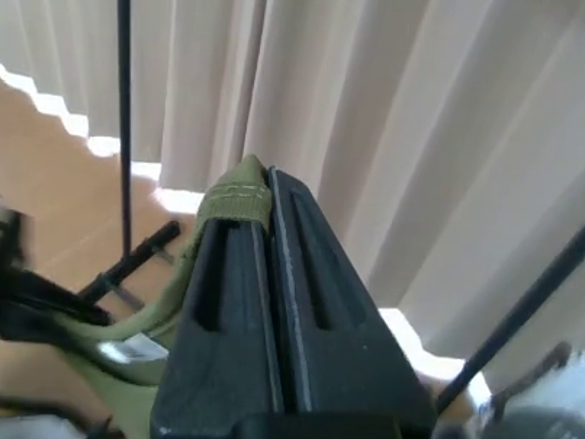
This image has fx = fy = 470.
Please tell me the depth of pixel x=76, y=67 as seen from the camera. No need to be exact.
I'd say 44 in.

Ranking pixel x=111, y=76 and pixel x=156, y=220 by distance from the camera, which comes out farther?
I think pixel x=156, y=220.

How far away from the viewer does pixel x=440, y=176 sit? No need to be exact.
Depth: 33 in.

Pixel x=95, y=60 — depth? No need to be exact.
It's roughly 42 in from the lens.

